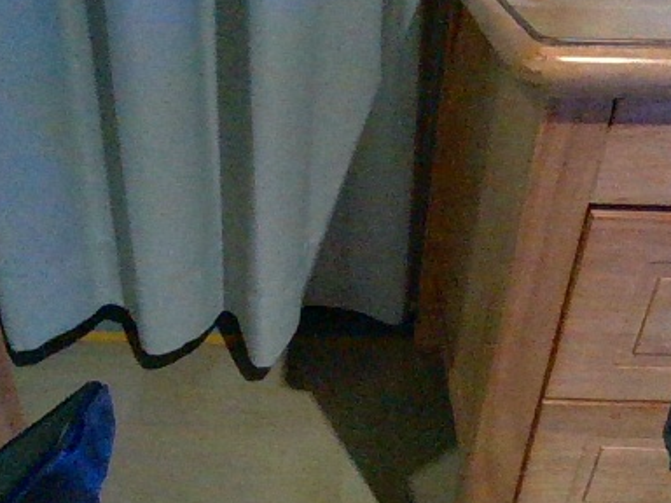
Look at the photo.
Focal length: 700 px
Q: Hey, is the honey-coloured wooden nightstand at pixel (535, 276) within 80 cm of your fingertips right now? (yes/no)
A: Yes.
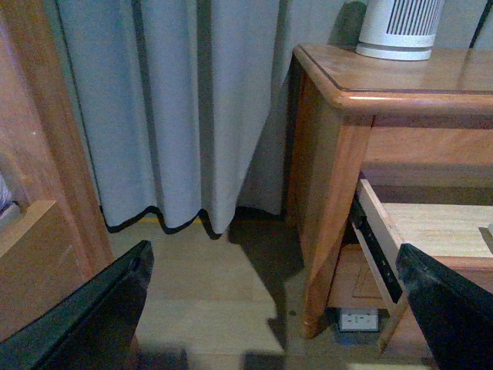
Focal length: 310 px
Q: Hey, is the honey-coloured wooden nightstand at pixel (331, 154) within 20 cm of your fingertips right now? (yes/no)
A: No.
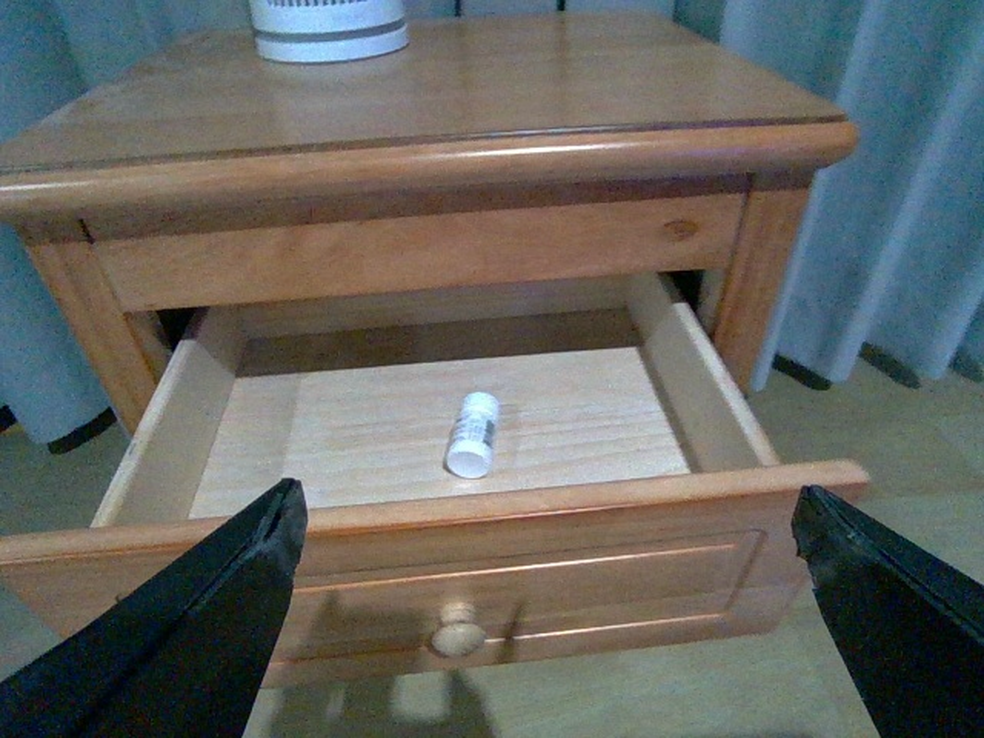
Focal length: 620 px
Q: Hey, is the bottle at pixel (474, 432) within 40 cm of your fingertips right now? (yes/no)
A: Yes.
